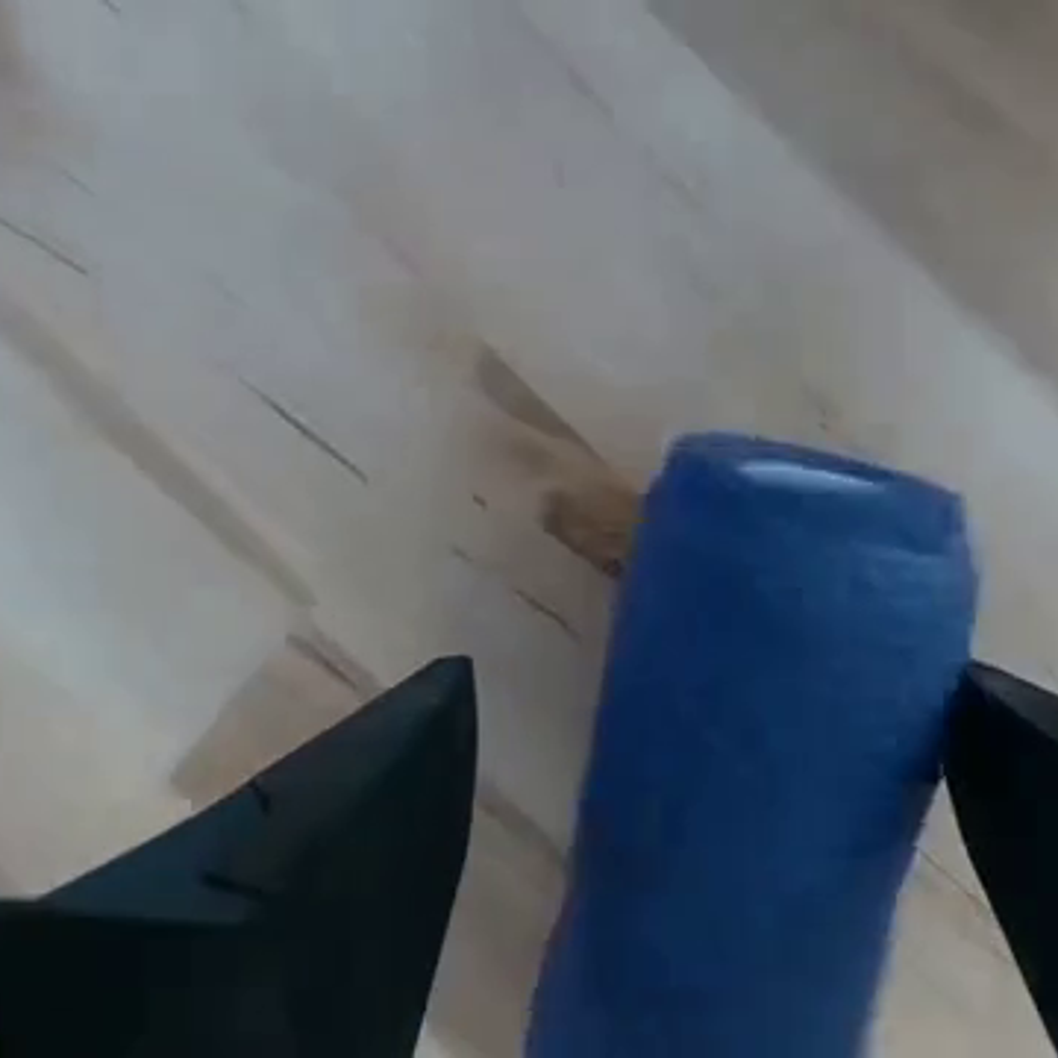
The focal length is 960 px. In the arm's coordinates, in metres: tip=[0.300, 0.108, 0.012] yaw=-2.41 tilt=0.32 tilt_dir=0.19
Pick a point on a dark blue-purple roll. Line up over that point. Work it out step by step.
Dark blue-purple roll: at (794, 621)
Where the gripper would land: (718, 700)
Error right in the image ≈ 0.010 m
Error up in the image ≈ 0.014 m
Image right, in the arm's axes = (cos(yaw), sin(yaw)) = (cos(-2.41), sin(-2.41)) = (-0.744, -0.668)
Image up, in the arm's axes = (-sin(yaw), cos(yaw)) = (0.668, -0.744)
Move = error right × image right + error up × image up = 0.010 × (-0.744, -0.668) + 0.014 × (0.668, -0.744) = (0.002, -0.017) m
Target = tip + move = (0.300, 0.108) + (0.002, -0.017) = (0.302, 0.091) m
Length of the move = √(0.002² + (-0.017)²) = 0.017 m
Lined up before the move (within 0.02 m)? 0.017 < 0.02, so yes
